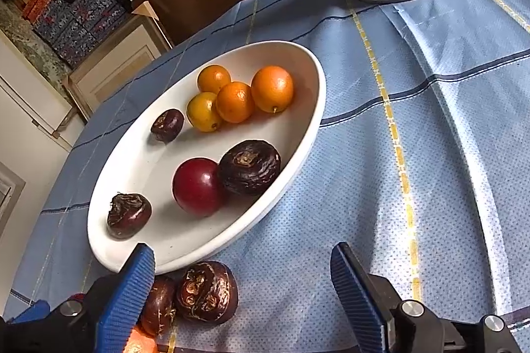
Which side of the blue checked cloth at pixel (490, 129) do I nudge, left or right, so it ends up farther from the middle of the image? left
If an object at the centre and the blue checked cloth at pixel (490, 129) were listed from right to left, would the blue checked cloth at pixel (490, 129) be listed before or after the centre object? before
